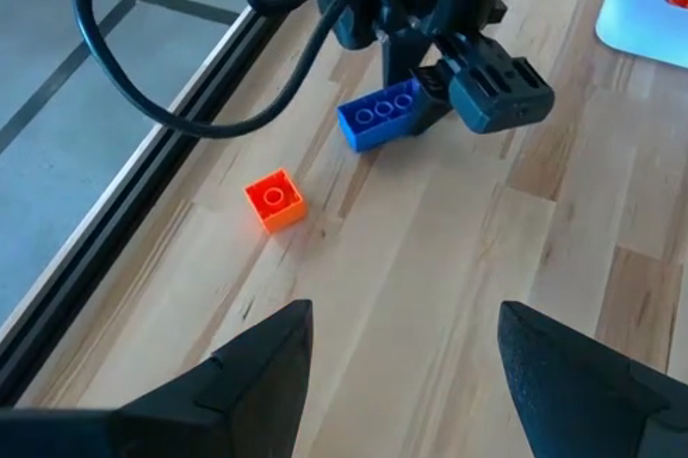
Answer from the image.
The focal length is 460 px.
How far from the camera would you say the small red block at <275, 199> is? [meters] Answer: Roughly 0.318 meters.
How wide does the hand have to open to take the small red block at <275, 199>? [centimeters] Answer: Roughly 3.3 centimeters.
